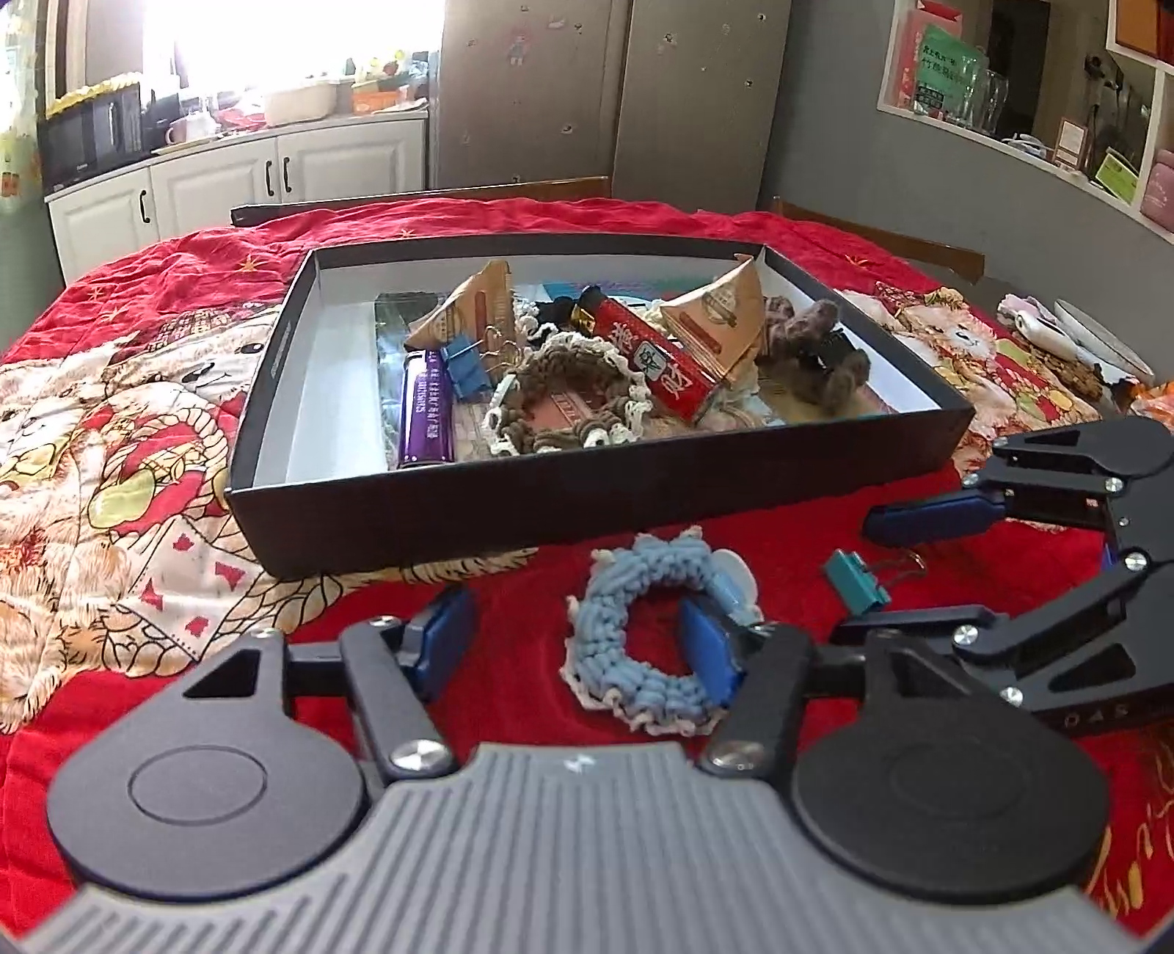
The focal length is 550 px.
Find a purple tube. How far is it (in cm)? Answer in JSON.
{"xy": [425, 425], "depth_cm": 19.7}
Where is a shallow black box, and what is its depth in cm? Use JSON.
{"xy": [315, 501], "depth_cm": 14.4}
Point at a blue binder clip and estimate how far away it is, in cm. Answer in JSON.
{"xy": [858, 584], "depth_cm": 17.4}
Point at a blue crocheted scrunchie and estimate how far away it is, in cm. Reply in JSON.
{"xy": [662, 704], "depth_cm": 13.5}
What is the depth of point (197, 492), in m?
0.18
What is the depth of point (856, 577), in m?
0.18
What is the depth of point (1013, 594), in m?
0.18
